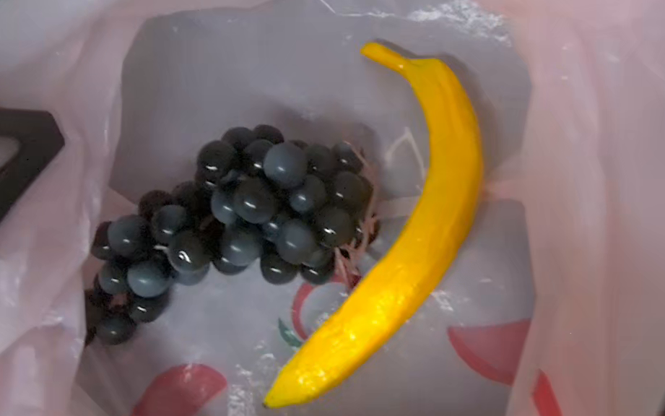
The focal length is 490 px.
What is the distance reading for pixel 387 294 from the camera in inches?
8.92

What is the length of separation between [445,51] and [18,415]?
0.255 m

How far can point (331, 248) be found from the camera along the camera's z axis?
9.29 inches

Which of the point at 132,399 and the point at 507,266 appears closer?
the point at 507,266

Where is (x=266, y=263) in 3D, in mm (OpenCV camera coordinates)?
(-28, 24, 231)

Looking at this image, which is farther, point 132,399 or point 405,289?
point 132,399

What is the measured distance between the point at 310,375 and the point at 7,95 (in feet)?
0.557

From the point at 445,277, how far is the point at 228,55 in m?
0.179

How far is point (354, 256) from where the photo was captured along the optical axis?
9.44 inches

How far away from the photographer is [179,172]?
0.299 meters

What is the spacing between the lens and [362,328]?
229 millimetres

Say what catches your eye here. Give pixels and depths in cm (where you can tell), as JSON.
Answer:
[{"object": "banana", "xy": [439, 213], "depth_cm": 22.7}, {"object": "plastic bag", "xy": [605, 123]}]

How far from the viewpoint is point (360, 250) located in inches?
9.29

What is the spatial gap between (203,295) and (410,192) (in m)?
0.124

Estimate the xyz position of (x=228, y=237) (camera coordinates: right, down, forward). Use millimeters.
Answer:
(-44, 12, 225)

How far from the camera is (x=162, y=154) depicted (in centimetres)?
30.4

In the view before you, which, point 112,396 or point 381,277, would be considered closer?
point 381,277

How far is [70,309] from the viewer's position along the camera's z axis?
240 mm
